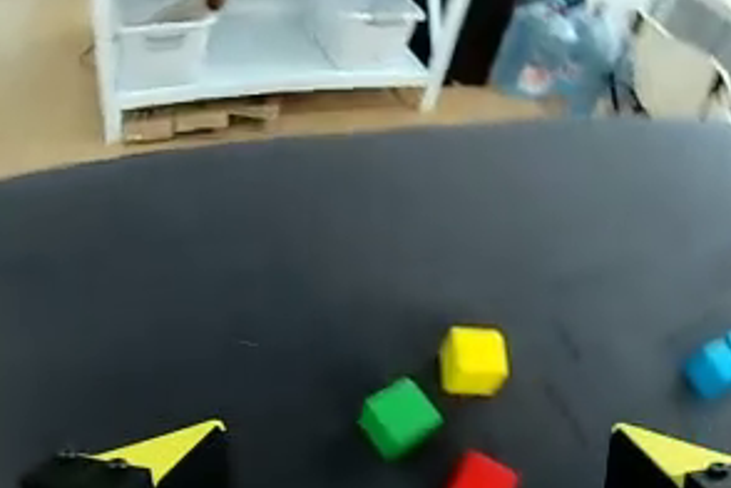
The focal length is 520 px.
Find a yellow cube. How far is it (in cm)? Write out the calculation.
Position in the image: (473, 354)
Endpoints: (474, 327), (474, 394)
Size in the image = 394 - 327 = 67 px
True size ≈ 4.2 cm
Distance = focal length · true size / size in the image = 520 · 4.2 / 67 = 32.6 cm
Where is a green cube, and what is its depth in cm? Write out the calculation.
Position in the image: (401, 417)
Endpoints: (371, 437), (427, 396)
Size in the image = √((427 - 371)² + (437 - 396)²) = 69 px
True size ≈ 3.8 cm
Distance = focal length · true size / size in the image = 520 · 3.8 / 69 = 28.6 cm
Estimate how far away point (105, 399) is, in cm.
25.2
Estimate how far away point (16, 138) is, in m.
1.31
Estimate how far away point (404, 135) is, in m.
0.49
